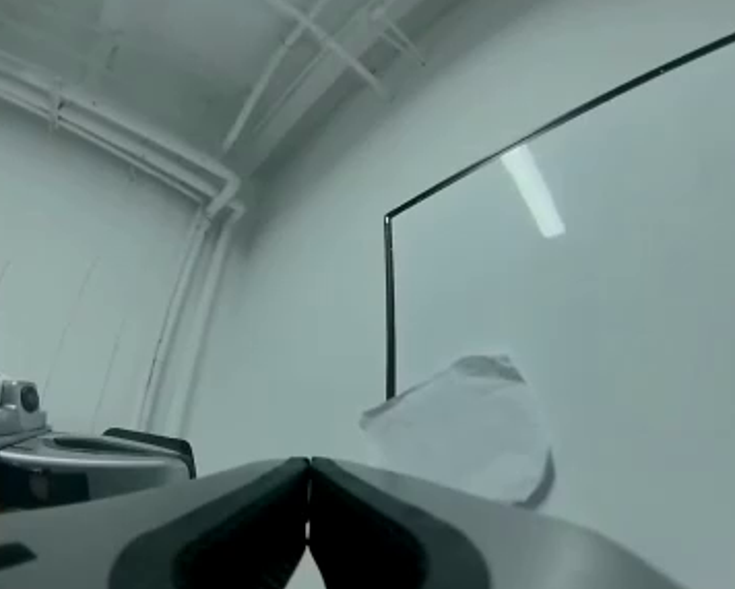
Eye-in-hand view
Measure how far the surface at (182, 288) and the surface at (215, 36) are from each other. The segment joining the surface at (182, 288) and the surface at (215, 36) has a length of 188 cm.
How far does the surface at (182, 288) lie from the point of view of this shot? Seen from the camera, the surface at (182, 288) lies at a depth of 185 cm.
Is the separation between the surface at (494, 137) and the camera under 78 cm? No.
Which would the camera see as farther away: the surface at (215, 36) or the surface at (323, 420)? When the surface at (215, 36) and the surface at (323, 420) are compared by camera distance, the farther is the surface at (215, 36).
